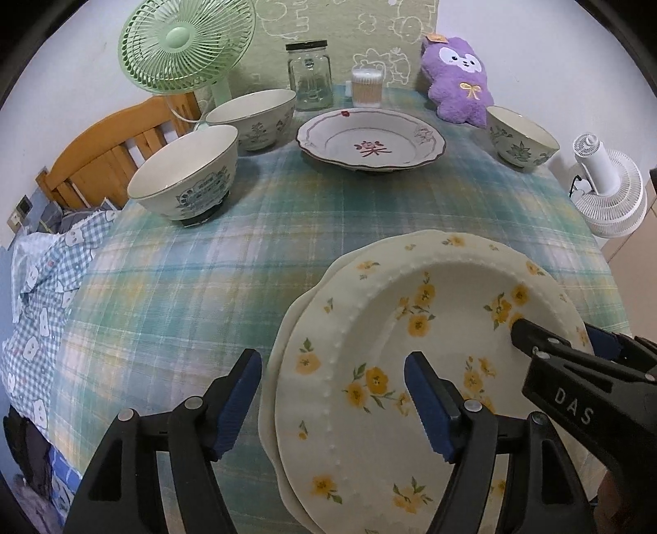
The red-patterned plate @ [369, 139] lies at roughly 29.3 cm from the camera.
Going straight from point [529, 181] to point [396, 204] covers 23.7 cm.
Between point [396, 204] and point [259, 86], the nearer to the camera turns out to be point [396, 204].
Measured from the camera, point [529, 181] is 25.9 cm away.
